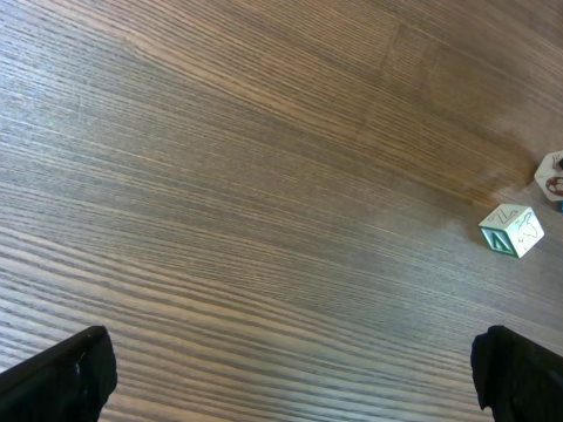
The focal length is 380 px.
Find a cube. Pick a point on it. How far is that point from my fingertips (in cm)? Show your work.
Where the fingertips would meet: at (295, 346), depth ≈ 9.5 cm
Cube: at (511, 227), depth ≈ 28.9 cm
Forward = object depth - fingertip depth = 28.9 - 9.5 = 19.4 cm
Right of the fingertips ≈ 16.3 cm
Down from the fingertips ≈ -2.1 cm
Straight-line distance = √(forward² + right² + down²) = √(19.4² + 16.3² + (-2.1)²) = 25.4 cm
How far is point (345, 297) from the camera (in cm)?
28.7
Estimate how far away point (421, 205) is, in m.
0.299
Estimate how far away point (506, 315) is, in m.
0.337
